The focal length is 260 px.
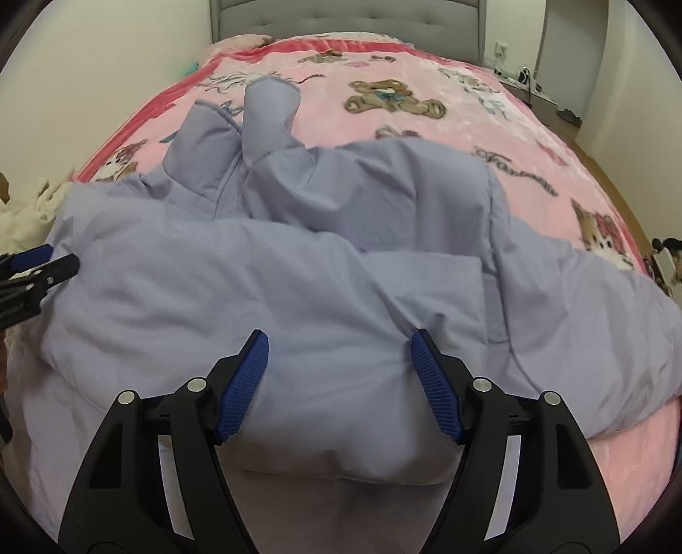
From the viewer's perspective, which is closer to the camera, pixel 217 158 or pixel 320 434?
pixel 320 434

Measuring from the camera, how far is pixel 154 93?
753 millimetres

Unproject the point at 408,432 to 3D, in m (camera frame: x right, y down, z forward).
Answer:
(0.030, 0.070, 0.094)

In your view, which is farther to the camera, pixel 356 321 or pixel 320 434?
pixel 356 321

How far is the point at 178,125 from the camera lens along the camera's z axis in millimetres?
402

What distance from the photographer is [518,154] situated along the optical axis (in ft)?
1.04

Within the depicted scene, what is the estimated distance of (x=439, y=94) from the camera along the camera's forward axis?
44.7 cm

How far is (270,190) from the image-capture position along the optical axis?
16.4 centimetres

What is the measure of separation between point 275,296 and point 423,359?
0.08m

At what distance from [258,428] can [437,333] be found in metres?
0.09

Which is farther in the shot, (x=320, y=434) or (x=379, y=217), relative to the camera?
(x=379, y=217)

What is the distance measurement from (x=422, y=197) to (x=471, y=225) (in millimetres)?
36

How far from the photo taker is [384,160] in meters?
0.17

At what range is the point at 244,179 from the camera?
18.5 cm

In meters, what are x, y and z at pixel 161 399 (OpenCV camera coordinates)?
(-0.059, 0.043, 0.065)

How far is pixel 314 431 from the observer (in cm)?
9.4

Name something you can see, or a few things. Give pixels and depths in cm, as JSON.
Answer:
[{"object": "pink cartoon blanket", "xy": [448, 76], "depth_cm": 58.1}]

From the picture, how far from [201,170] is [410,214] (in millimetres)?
192
